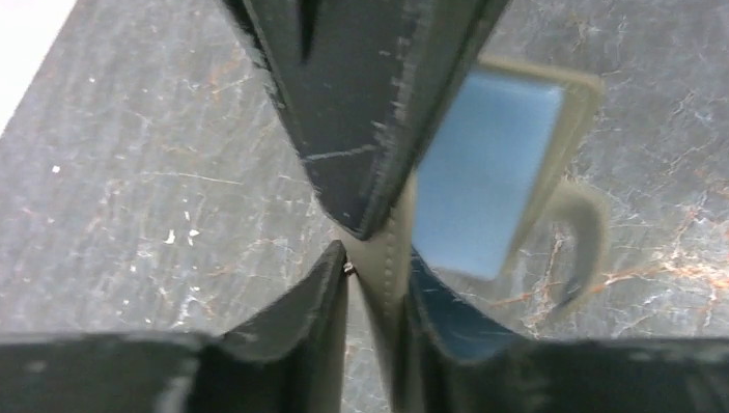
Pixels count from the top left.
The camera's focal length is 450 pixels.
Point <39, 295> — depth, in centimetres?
42.3 centimetres

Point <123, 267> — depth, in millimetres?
373 millimetres

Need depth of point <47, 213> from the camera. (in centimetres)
44.9 centimetres

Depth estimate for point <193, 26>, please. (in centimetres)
40.4 centimetres

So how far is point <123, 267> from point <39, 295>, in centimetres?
11.9 centimetres

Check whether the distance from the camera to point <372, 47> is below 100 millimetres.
Yep

